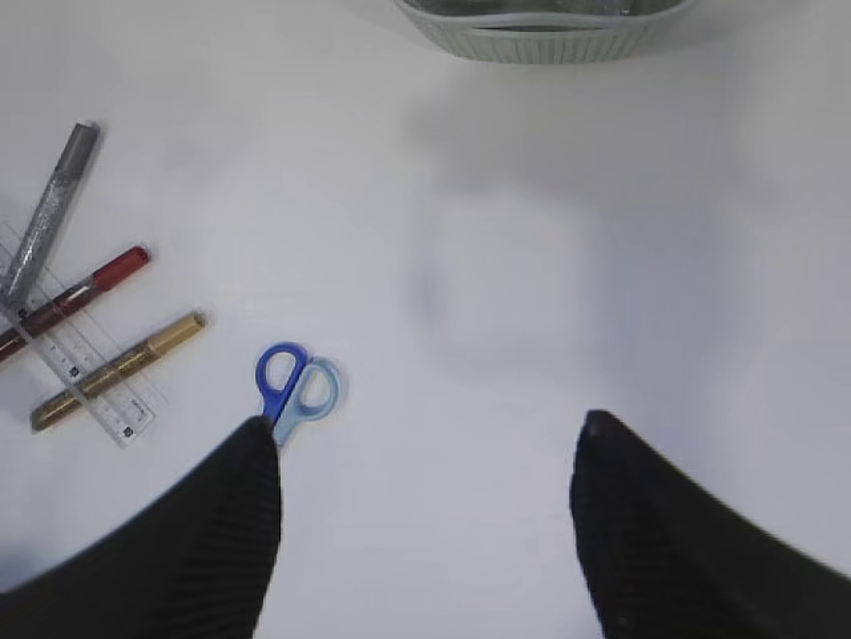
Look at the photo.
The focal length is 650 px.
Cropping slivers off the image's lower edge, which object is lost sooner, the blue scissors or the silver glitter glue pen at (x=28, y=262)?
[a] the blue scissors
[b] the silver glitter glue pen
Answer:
[a]
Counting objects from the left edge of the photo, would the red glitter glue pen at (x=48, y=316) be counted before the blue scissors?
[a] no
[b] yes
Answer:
[b]
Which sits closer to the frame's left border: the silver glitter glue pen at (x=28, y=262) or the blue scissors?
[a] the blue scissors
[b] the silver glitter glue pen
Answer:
[b]
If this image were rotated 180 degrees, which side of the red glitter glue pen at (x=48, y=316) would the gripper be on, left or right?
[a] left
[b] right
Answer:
[a]
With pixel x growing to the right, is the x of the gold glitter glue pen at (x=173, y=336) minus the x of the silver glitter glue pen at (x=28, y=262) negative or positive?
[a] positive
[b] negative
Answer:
[a]
